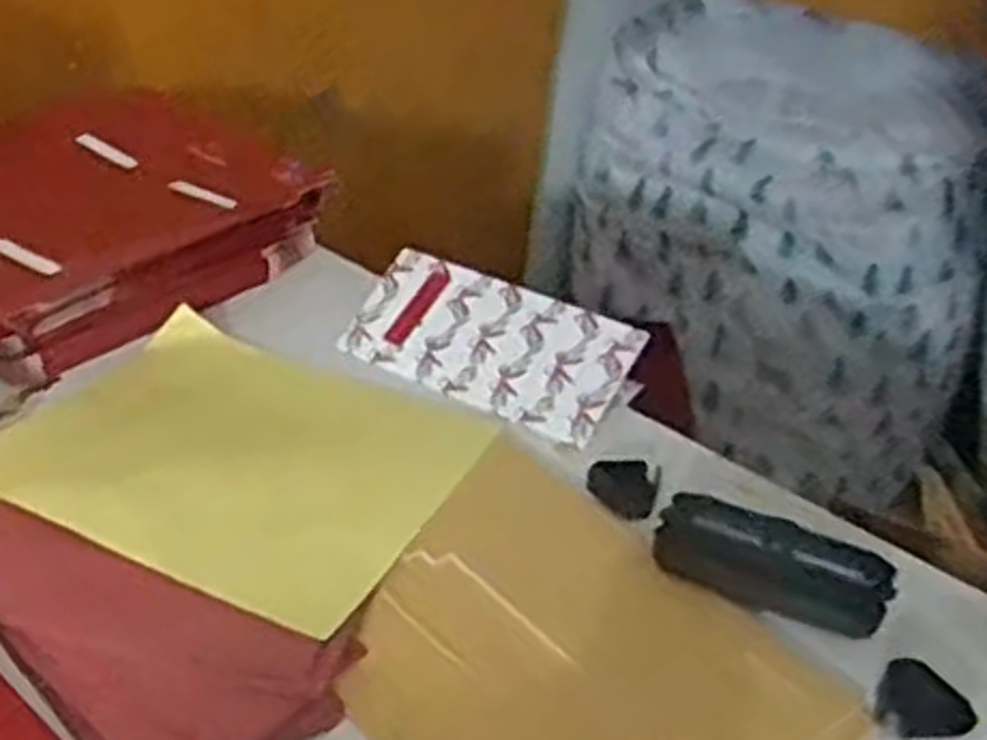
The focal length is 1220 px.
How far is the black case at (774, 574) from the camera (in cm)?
60.6
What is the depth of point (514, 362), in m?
0.749
